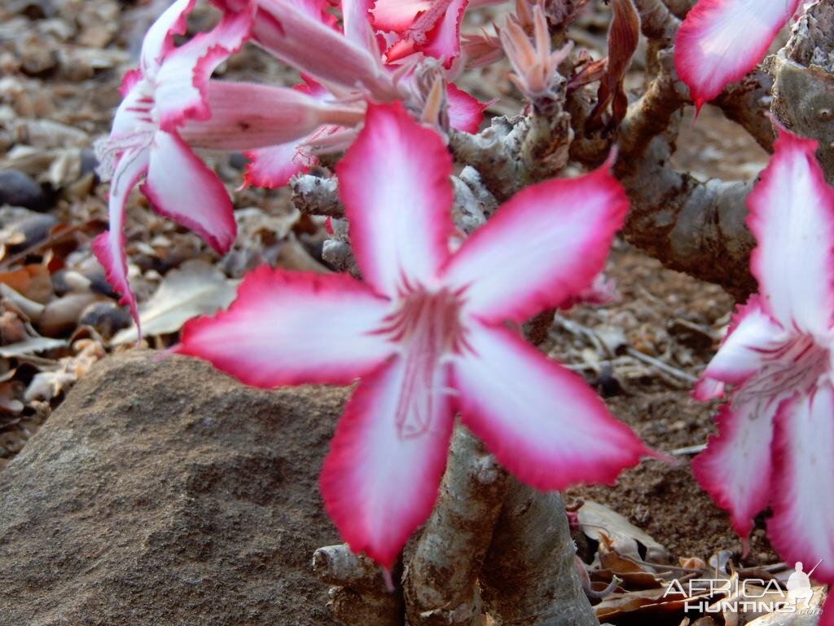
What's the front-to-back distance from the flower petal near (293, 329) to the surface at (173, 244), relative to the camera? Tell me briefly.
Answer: My estimate is 24.9 cm.
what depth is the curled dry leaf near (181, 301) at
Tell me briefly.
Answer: Close to 38.6 cm.
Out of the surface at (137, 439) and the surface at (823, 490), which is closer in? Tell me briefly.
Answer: It looks like the surface at (823, 490) is nearer.
